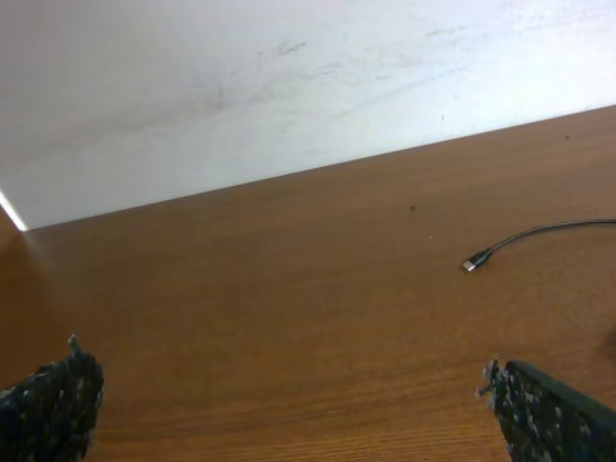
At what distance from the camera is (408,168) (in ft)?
1.792

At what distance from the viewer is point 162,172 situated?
64.8 cm

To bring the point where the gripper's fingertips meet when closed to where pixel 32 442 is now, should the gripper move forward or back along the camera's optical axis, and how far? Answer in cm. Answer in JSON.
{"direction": "back", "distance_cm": 2.2}

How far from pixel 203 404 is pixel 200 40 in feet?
1.483

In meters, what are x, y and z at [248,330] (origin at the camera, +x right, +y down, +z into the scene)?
(-0.051, 0.085, 0.358)

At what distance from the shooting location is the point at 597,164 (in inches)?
17.53

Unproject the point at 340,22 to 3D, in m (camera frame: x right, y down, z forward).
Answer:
(0.042, -0.265, 0.527)

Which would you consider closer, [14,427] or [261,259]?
[14,427]

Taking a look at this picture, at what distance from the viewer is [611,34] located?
1.711ft

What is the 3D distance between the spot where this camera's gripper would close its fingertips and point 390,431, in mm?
187

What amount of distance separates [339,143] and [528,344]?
15.93 inches

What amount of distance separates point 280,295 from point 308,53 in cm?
33.7

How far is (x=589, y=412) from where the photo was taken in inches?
2.79

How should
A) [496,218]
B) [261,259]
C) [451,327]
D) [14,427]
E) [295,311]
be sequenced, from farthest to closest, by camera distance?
[261,259] > [496,218] > [295,311] > [451,327] > [14,427]

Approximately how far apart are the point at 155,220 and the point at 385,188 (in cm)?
32.8

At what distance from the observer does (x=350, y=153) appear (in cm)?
62.0

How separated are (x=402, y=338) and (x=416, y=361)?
0.95 inches

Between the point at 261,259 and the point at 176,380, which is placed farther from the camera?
the point at 261,259

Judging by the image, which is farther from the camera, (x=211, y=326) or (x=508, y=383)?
(x=211, y=326)

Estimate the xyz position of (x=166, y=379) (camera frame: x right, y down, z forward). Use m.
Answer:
(-0.114, 0.119, 0.333)

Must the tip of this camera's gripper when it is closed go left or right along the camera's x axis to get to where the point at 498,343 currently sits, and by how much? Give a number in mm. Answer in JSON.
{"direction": "right", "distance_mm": 133}

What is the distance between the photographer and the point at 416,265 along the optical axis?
0.377 meters

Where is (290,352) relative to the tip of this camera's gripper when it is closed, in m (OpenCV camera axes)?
(-0.012, 0.061, 0.230)

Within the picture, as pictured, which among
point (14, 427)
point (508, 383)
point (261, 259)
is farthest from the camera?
point (261, 259)

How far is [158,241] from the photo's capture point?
1.775ft

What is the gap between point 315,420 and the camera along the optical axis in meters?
0.271

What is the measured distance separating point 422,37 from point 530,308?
382 mm
